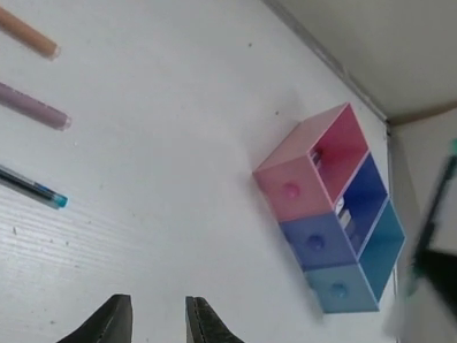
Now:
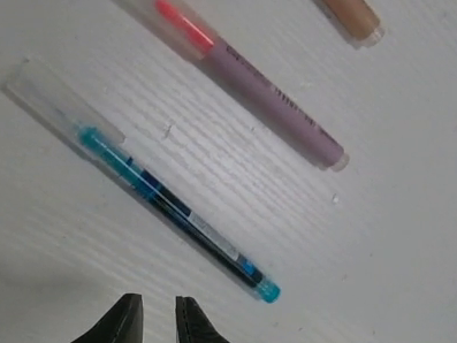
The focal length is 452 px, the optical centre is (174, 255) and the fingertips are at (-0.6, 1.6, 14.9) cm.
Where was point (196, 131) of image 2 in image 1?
out of view
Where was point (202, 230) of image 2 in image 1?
[7, 172]
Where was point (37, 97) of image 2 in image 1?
out of view
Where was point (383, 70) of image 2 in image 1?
[69, 69]
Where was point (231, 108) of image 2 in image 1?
out of view
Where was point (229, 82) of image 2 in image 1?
out of view
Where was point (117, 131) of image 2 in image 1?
out of view
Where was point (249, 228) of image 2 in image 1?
[33, 168]
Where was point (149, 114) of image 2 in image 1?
out of view
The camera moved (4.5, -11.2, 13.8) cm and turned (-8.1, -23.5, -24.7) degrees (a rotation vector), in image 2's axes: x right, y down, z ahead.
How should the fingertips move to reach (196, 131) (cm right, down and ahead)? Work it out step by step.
Match in image 1: out of view, so can't triangulate
Estimated depth ≈ 18.4 cm
Right of the camera = (x − centre x) × depth ÷ focal length = (196 − 174) × 18.4 ÷ 452 = 0.9 cm
Down from the camera = (y − centre y) × depth ÷ focal length = (131 − 255) × 18.4 ÷ 452 = -5.0 cm
Offset = (right, down, depth) − fingertips = (0.9, -5.0, 18.4) − (-0.6, 1.6, 14.9) = (1.5, -6.6, 3.5) cm
Is that point where the fingertips would close? no
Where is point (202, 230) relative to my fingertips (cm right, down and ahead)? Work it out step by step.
Match in image 1: (7, 172)
Lens distortion: small
Without the rotation = (7, 172) rotated by (8.1, 23.5, 24.7) degrees = (254, 87)
Parallax in y = 87 − 230 = -143 px
Pixels from centre = 87 − 255 = -168 px
Depth = (focal length × move down − pixels from centre × move ahead) ÷ parallax = (452 × (-11.2) − (-168) × 13.8) ÷ (-143) = (-5062.4 − (-2318.4)) ÷ (-143) = -2744 ÷ (-143) = 19.2 cm
Right of the camera = (x − centre x) × depth ÷ focal length = (202 − 174) × 19.2 ÷ 452 = 1.2 cm
Down from the camera = (y − centre y) × depth ÷ focal length = (230 − 255) × 19.2 ÷ 452 = -1.1 cm
Offset = (right, down, depth) − fingertips = (1.2, -1.1, 19.2) − (-0.6, 1.6, 14.9) = (1.8, -2.7, 4.3) cm
Is that point where the fingertips would close? no
